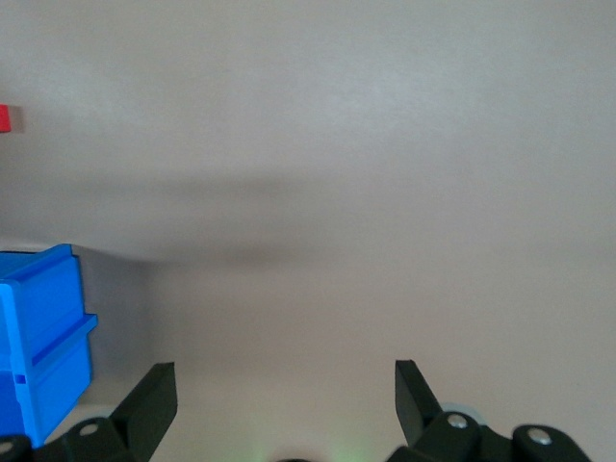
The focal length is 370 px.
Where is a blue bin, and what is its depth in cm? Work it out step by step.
Position in the image: (45, 326)
Edges: (48, 249), (48, 435)
Size in pixels = 435 - 249 = 186 px
Real size ≈ 24.8 cm
Depth = focal length * real size / size in pixels = 370 * 24.8 / 186 = 49.3 cm
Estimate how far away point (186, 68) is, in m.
0.490
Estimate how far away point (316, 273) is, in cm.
56.0
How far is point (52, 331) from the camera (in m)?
0.499
